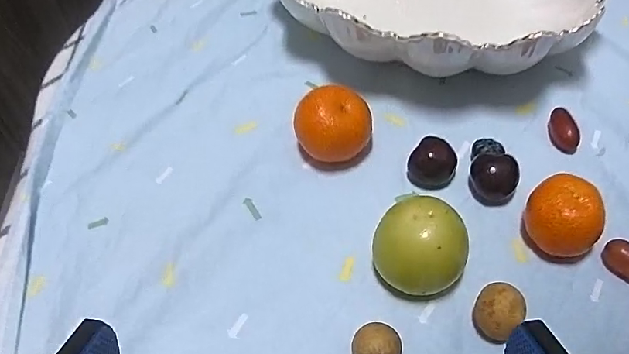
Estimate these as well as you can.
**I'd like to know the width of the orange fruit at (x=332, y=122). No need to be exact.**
I'd say 46 millimeters.

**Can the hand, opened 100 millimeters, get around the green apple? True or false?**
True

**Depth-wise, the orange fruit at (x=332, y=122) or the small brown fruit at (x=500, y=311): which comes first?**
Going with the small brown fruit.

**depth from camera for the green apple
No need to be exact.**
Its depth is about 212 millimeters.

